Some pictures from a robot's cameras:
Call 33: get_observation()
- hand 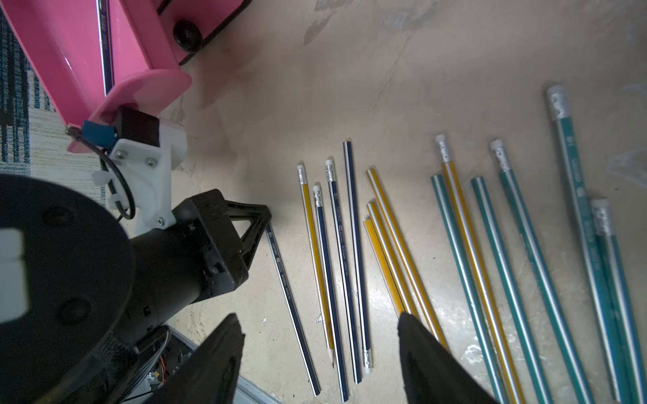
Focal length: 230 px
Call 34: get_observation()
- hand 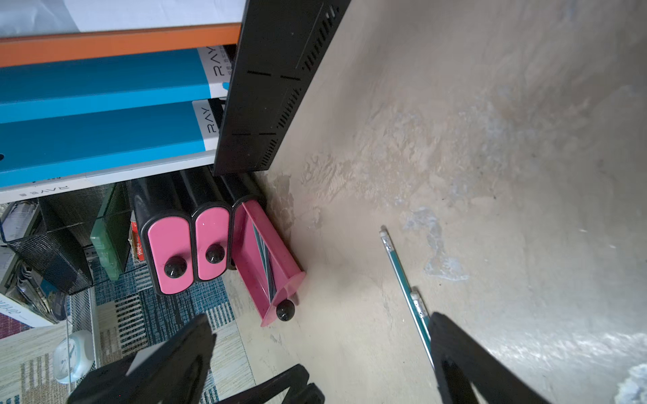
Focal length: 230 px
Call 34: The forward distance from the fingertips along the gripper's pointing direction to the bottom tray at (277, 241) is 9.2 inches.
